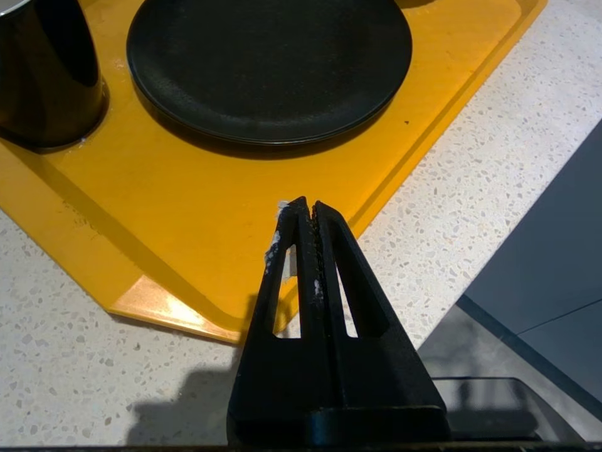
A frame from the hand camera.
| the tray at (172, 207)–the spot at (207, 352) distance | 9 centimeters |
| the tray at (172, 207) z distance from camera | 25 centimeters |
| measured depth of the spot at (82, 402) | 20 centimeters |
